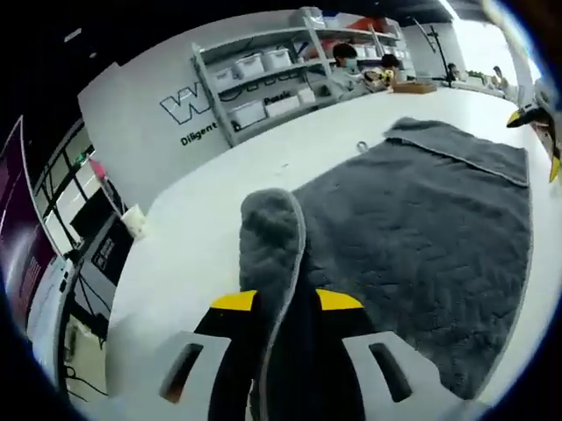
<question>How far does the camera sit from point (x=377, y=286)?</question>
<answer>Approximately 0.12 m.</answer>
<question>Kindly provide the distance between point (x=195, y=84) and point (x=269, y=89).</question>
<answer>Approximately 1.06 m.</answer>
<question>Does point (x=326, y=115) or point (x=308, y=92) sit farther from the camera?</question>
<answer>Point (x=308, y=92).</answer>
<question>Depth to point (x=269, y=89), please.</question>
<answer>Approximately 2.29 m.</answer>
